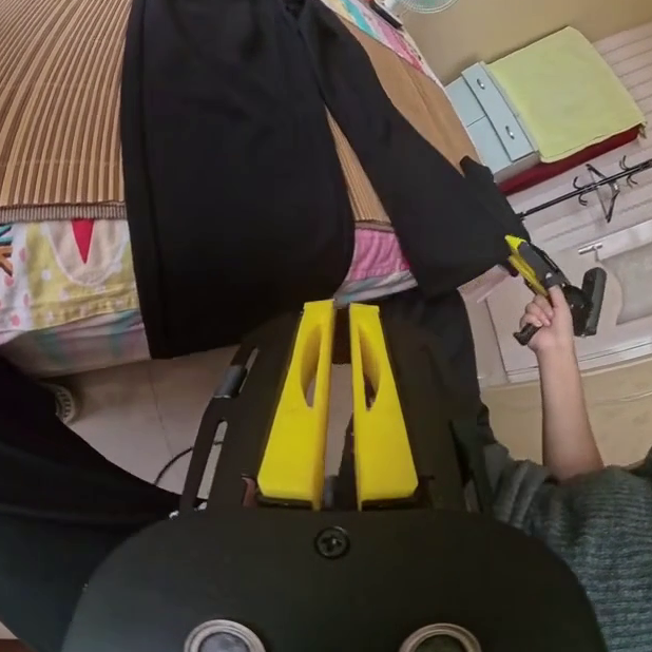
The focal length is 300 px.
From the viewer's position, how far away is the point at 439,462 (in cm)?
6.6

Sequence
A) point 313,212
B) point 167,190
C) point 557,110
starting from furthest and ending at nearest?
point 557,110
point 313,212
point 167,190

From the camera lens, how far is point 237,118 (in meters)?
0.27

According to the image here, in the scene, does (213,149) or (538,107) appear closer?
(213,149)

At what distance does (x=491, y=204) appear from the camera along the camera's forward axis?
2.402ft

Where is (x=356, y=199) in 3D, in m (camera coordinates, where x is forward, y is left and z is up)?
(0.384, -0.040, 0.173)

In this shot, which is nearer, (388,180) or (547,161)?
(388,180)

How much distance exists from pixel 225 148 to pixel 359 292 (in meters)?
0.28

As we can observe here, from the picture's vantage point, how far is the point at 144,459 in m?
0.68

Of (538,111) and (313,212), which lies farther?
(538,111)

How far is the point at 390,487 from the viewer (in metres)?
0.06

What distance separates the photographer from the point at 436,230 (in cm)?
44.4

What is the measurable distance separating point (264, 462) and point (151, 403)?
2.702ft

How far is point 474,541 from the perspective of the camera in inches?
1.77

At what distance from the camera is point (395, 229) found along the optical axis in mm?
433

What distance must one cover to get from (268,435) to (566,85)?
97.51 inches

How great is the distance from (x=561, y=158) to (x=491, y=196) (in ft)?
4.44

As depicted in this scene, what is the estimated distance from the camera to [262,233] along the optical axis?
0.28 m

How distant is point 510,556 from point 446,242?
1.554 ft

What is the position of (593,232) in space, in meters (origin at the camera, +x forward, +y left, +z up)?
(1.509, -1.900, 0.650)

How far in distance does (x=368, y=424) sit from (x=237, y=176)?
0.889ft

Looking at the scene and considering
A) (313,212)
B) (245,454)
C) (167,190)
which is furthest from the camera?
(313,212)

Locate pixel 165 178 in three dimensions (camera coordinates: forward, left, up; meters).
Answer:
(0.215, 0.140, 0.123)
